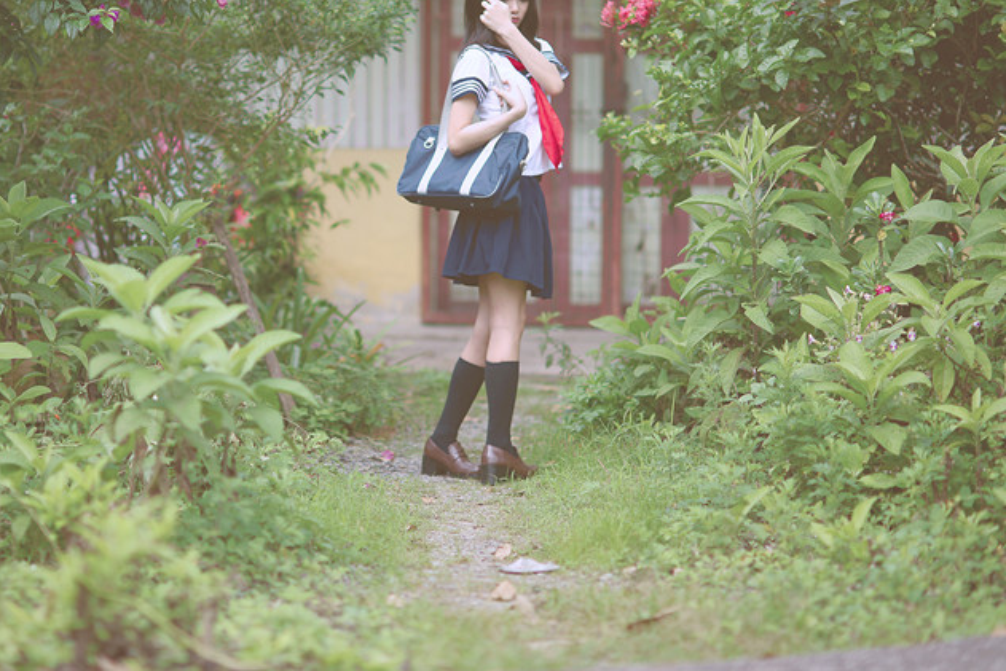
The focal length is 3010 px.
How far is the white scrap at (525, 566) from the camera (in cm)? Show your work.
Opposite edges: (500, 566), (559, 566)
Physical span ≈ 14.3 cm
Span in the image = 559 - 500 = 59 px
Depth = focal length × physical span / span in the image = 3010 × 14.3 / 59 = 729.5 cm
